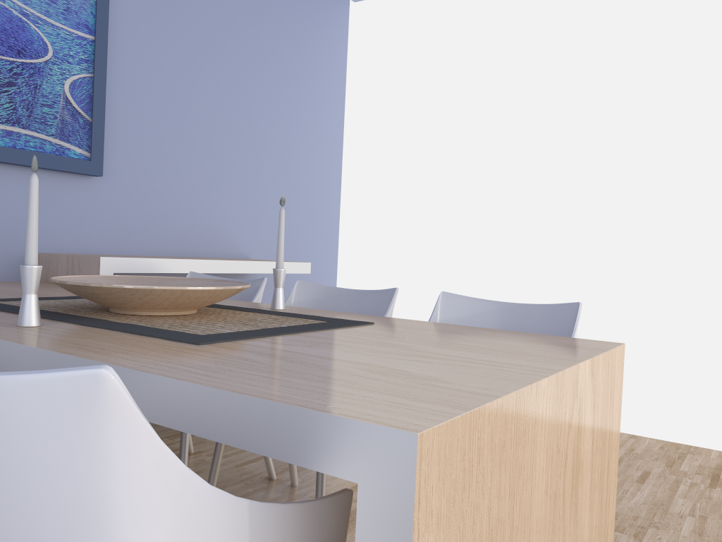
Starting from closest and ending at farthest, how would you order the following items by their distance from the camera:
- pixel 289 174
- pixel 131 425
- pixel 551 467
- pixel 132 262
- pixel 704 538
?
pixel 131 425 < pixel 551 467 < pixel 704 538 < pixel 132 262 < pixel 289 174

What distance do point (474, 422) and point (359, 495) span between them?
17 centimetres

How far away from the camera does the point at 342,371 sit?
941 millimetres

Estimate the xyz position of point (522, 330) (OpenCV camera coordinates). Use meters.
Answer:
(0.49, 0.18, 1.88)

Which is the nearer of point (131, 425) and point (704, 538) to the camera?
point (131, 425)

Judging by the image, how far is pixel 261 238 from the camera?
12.5ft

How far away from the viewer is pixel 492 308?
1.94 metres

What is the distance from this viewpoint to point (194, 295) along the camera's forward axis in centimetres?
147

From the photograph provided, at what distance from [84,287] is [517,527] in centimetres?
105

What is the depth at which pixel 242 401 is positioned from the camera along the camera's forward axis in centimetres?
76

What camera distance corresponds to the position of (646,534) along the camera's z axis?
6.92 ft

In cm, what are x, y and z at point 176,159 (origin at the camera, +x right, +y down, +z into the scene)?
(-96, -58, 325)

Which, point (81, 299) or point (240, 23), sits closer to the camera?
point (81, 299)

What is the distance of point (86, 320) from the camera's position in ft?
4.55

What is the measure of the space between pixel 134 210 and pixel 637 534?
2.54 m

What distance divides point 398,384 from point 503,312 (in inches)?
44.5

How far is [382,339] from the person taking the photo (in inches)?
51.9

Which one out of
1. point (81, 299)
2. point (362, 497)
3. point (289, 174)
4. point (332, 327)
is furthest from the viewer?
point (289, 174)

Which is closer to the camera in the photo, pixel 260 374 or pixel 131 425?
pixel 131 425

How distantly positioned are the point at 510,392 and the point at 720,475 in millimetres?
2477

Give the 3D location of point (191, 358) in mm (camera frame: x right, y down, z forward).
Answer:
(-269, 138, 993)

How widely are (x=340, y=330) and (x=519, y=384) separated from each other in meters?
0.60

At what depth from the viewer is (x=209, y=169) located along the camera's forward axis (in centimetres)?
343
